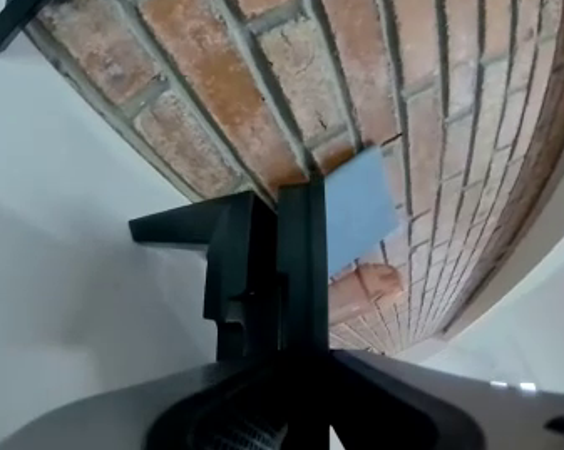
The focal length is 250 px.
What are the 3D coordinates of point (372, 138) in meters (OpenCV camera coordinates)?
(0.099, -0.097, 0.259)

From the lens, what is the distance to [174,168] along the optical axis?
0.746ft

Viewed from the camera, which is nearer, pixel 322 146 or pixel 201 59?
pixel 201 59

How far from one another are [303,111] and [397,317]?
98.2cm

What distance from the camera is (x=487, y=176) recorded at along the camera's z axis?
376 millimetres

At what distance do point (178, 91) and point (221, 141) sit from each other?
0.058m

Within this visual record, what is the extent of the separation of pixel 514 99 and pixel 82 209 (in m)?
0.506

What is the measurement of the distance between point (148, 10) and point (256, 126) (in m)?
0.126

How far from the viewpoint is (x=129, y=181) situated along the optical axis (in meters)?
0.190

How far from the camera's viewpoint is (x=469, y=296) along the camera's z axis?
48.13 inches

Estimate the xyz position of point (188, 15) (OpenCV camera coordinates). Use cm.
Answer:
(-6.7, -14.4, 14.0)

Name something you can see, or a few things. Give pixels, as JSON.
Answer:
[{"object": "black handset", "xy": [241, 263]}]

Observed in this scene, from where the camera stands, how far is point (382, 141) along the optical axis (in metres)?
0.266

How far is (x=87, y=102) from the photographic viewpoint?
0.161m

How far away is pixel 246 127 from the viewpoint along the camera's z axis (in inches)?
8.59

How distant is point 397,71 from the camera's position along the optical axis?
205 millimetres

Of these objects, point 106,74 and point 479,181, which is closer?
point 106,74

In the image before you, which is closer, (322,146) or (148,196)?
(148,196)
